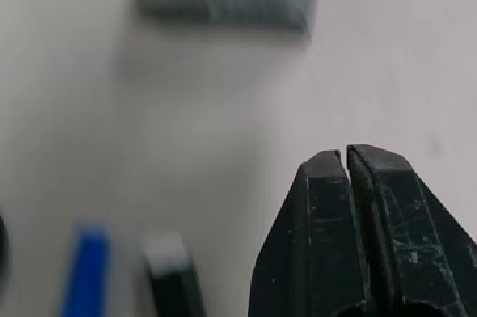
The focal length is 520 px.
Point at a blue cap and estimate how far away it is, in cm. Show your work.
Location: (83, 309)
Opposite edges: (69, 277), (104, 281)
Size in pixels = √((104 - 69)² + (281 - 277)²) = 35 px
Actual size ≈ 1.0 cm
Distance = focal length × actual size / size in pixels = 520 × 1.0 / 35 = 14.9 cm
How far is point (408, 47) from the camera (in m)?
0.169
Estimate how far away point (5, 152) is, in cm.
17.7
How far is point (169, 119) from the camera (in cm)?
17.4
